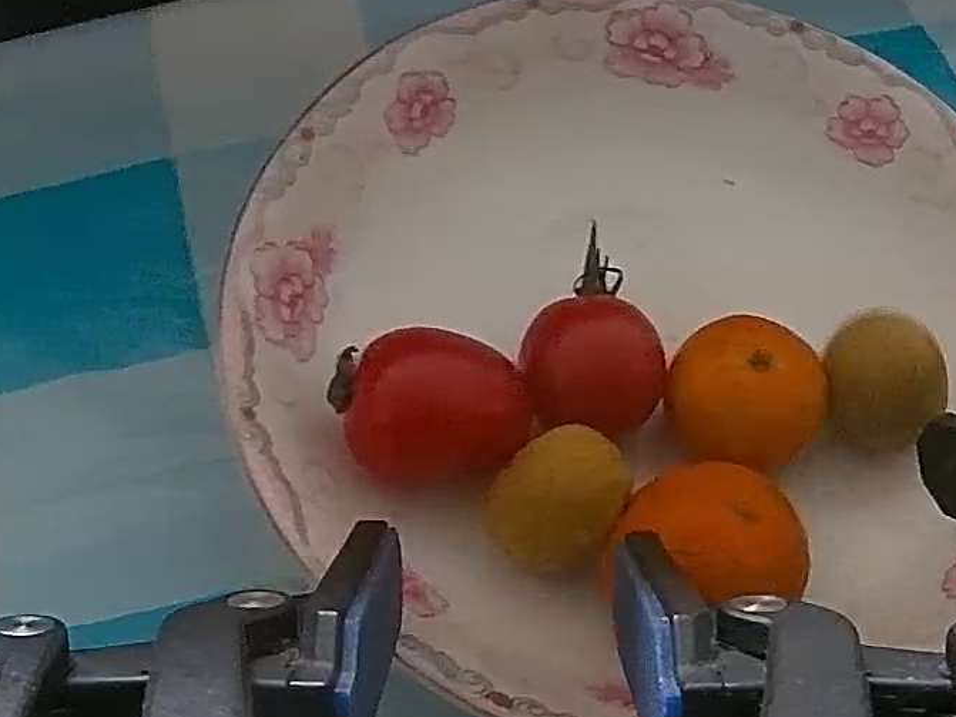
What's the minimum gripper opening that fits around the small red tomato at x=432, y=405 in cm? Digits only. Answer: 3.4
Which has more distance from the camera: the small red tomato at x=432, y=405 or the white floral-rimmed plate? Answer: white floral-rimmed plate
